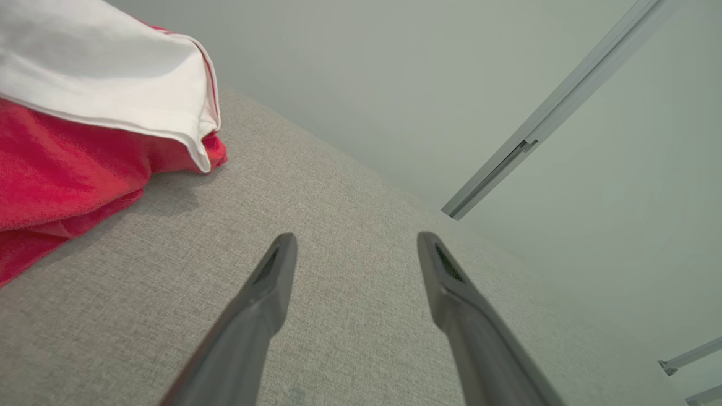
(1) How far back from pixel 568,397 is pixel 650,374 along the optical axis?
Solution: 0.186 metres, approximately.
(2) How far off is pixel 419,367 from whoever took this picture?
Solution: That's 0.213 metres.
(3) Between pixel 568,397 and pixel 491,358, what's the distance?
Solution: Somewhere around 0.317 metres.
